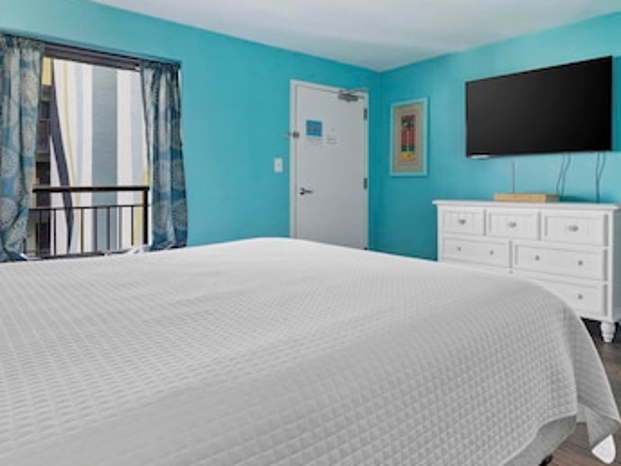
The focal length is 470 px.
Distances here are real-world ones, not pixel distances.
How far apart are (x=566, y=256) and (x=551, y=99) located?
1.23m

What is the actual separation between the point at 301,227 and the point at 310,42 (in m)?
1.67

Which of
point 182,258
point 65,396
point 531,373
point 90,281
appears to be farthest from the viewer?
point 182,258

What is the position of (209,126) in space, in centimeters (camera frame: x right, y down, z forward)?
(-78, -86, 379)

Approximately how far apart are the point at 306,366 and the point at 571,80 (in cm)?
337

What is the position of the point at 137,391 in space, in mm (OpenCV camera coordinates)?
(-259, 238, 785)

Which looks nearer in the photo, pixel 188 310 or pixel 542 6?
pixel 188 310

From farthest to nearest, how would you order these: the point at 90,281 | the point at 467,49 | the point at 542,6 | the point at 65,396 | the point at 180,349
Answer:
the point at 467,49 → the point at 542,6 → the point at 90,281 → the point at 180,349 → the point at 65,396

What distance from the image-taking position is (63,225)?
459 centimetres

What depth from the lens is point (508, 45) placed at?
377 cm

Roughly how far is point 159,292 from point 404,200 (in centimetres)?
369

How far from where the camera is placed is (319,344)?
38.1 inches

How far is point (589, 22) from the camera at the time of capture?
3.20m

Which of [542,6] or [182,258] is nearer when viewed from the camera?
[182,258]

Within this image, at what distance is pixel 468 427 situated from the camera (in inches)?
41.3

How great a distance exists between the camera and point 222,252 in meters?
2.22

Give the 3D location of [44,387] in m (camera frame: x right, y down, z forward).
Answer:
(-0.41, 0.24, 0.81)

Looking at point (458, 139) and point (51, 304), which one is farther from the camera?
point (458, 139)

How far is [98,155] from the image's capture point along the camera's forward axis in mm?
4703

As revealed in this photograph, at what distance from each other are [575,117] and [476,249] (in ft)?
4.06

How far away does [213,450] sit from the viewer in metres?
0.70

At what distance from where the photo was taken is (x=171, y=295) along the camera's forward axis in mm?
1419

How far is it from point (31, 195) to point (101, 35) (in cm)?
115
